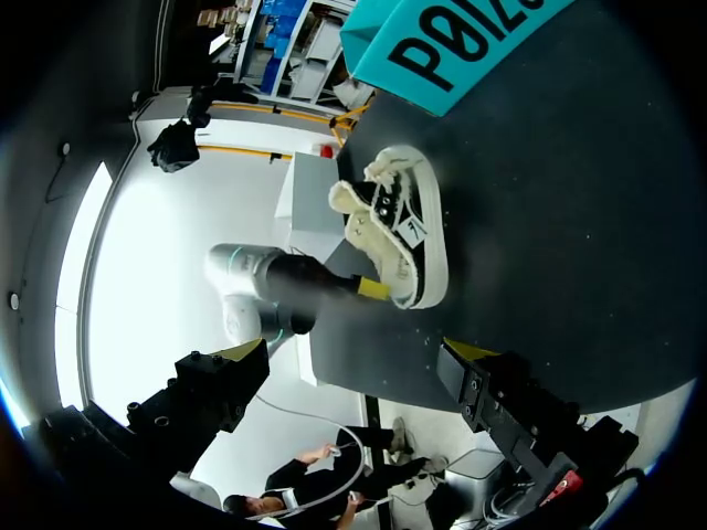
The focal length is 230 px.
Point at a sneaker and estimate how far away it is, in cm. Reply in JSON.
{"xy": [393, 209], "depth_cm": 28.6}
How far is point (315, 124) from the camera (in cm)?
211.7
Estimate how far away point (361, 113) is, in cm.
200.7
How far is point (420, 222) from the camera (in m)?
0.29
